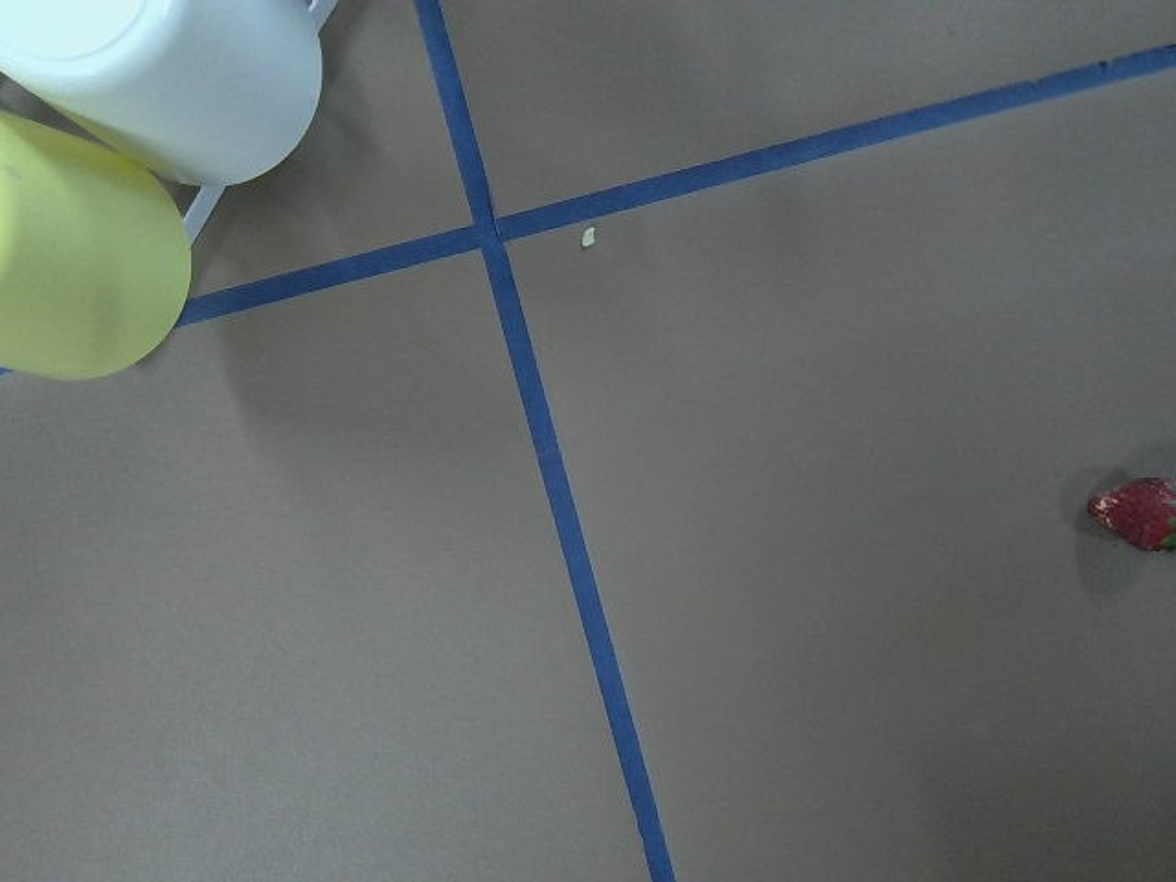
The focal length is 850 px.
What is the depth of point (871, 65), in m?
0.347
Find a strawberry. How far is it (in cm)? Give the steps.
Pixel: (1140, 513)
Opposite edges: (1131, 480), (1131, 544)
Size in the image = 544 − 480 = 64 px
Real size ≈ 2.6 cm
Distance from the camera = focal length × real size ÷ size in the image = 850 × 2.6 ÷ 64 = 34.5 cm
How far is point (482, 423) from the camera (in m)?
0.348
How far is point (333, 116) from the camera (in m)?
0.340
